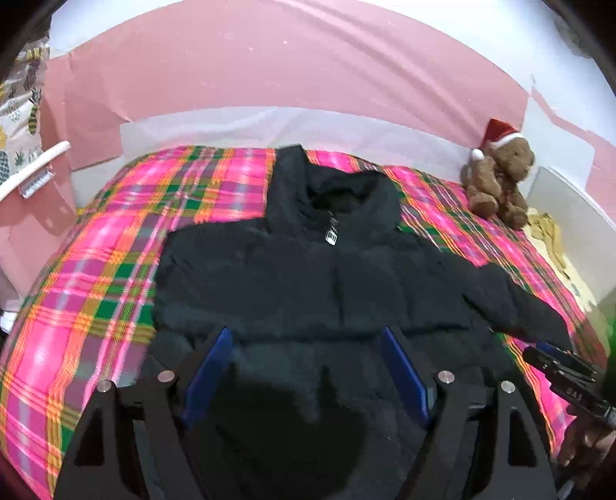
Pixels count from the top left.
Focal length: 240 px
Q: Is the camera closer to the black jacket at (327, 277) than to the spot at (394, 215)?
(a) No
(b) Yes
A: (b)
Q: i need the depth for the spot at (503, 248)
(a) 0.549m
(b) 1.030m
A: (a)
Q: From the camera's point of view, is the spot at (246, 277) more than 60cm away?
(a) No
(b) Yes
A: (a)
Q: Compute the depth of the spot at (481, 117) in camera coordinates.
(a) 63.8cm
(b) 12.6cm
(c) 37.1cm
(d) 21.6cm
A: (a)
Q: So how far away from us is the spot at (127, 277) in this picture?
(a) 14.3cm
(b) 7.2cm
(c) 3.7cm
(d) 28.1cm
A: (d)
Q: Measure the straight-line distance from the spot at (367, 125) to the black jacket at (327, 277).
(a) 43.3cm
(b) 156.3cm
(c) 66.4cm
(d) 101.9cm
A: (c)
